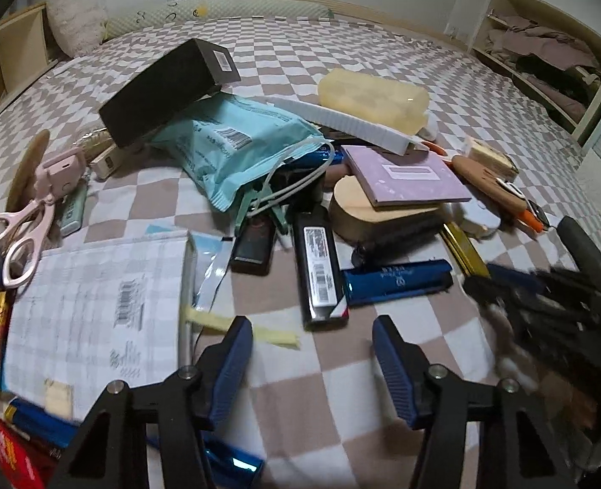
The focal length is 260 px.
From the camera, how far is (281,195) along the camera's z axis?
157 millimetres

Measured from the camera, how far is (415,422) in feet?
0.192

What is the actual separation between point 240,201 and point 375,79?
0.194 metres

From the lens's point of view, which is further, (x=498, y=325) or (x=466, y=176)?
(x=466, y=176)

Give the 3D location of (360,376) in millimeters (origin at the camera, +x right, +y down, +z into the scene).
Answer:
(31, 67, 118)

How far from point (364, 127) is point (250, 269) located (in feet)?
0.456

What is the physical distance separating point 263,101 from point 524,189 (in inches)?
14.57

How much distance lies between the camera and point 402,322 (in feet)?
0.454

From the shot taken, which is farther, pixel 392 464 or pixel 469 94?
pixel 469 94

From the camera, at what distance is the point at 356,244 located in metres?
0.166

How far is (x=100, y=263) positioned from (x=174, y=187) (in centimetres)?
8.6

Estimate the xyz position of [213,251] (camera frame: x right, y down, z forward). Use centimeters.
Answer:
(-5.2, 0.4, 14.9)

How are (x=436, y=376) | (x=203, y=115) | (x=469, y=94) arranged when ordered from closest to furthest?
(x=436, y=376), (x=203, y=115), (x=469, y=94)

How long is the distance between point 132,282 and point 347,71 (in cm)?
28.1

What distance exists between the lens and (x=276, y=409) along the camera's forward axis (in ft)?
0.345

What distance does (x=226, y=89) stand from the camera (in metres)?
0.288

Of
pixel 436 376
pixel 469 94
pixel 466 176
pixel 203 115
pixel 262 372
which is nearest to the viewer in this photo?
pixel 436 376

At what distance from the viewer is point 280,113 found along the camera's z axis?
0.185 meters

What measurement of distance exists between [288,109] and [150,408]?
0.819ft

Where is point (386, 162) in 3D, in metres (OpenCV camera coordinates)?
(0.065, -0.062, 0.183)

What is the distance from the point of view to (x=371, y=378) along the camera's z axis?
11.8cm

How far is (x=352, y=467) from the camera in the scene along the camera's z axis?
8.8 centimetres

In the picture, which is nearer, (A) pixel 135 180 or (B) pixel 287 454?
(B) pixel 287 454
